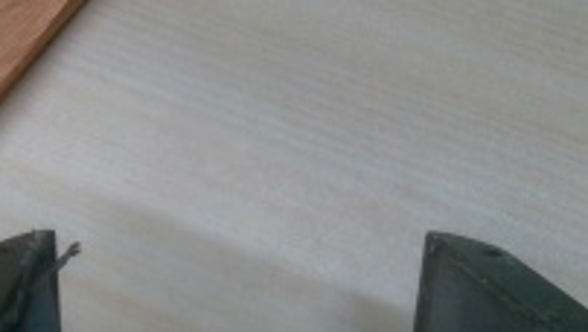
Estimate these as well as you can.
Of the two, the point at (91, 257) and the point at (272, 42), which is closest to the camera?
Options: the point at (272, 42) | the point at (91, 257)
-> the point at (91, 257)
How far is the point at (199, 318) from me, looking through this camera?
Options: 288 mm | 136 mm | 64 mm | 608 mm
-> 136 mm
Estimate the camera's range to the point at (213, 231).
Options: 60 mm | 142 mm | 220 mm | 92 mm
-> 142 mm
